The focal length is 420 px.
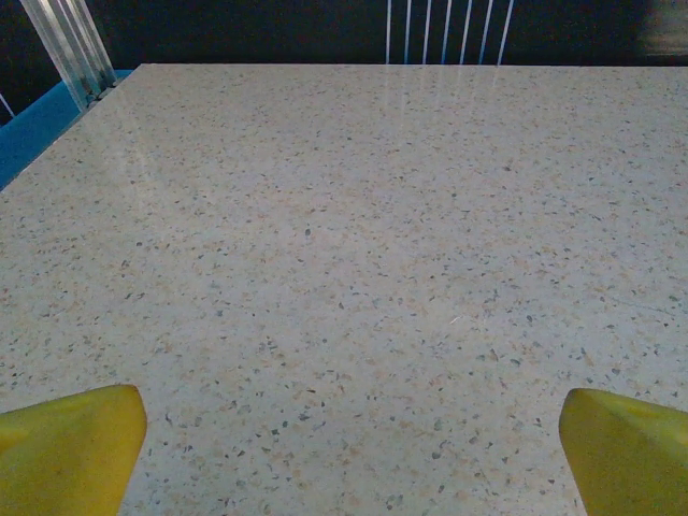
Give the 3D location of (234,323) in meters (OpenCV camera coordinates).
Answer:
(-0.053, 0.032, 0.202)

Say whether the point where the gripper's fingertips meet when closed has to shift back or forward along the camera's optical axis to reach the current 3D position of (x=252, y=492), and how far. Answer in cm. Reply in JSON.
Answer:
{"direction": "forward", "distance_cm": 5.6}

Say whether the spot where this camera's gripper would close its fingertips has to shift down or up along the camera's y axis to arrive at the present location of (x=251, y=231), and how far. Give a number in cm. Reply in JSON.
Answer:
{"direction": "up", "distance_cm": 4.9}

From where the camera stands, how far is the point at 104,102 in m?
0.375

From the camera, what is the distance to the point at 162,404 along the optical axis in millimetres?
174

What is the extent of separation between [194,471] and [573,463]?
0.425 feet

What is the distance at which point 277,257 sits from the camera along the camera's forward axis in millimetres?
231

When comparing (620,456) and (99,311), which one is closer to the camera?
(620,456)

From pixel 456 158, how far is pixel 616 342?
0.156m

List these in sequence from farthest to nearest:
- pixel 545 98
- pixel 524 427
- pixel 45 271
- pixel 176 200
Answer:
1. pixel 545 98
2. pixel 176 200
3. pixel 45 271
4. pixel 524 427

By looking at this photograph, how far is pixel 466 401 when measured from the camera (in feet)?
0.557

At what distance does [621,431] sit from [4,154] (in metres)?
0.465

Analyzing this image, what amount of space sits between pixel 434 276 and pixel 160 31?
1.322 ft

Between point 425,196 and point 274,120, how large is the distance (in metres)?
0.150

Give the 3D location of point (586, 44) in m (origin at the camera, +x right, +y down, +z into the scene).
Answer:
(0.232, -0.203, 0.396)

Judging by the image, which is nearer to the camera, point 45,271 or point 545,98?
point 45,271

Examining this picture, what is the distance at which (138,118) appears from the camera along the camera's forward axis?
35.1cm

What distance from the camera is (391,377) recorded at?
17.8 cm

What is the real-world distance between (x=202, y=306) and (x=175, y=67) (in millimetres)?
325

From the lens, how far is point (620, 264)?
0.217 meters

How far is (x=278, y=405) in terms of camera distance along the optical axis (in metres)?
0.172

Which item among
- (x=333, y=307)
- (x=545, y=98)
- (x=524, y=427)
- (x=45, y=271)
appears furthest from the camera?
(x=545, y=98)

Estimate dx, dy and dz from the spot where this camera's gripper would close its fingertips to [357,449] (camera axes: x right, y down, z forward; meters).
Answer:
(0.004, 0.039, 0.065)

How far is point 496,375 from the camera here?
0.177m

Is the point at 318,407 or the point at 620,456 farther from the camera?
the point at 318,407

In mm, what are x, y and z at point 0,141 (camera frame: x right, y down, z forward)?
(-299, -101, 360)

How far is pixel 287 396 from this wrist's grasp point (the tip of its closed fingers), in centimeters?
8.9
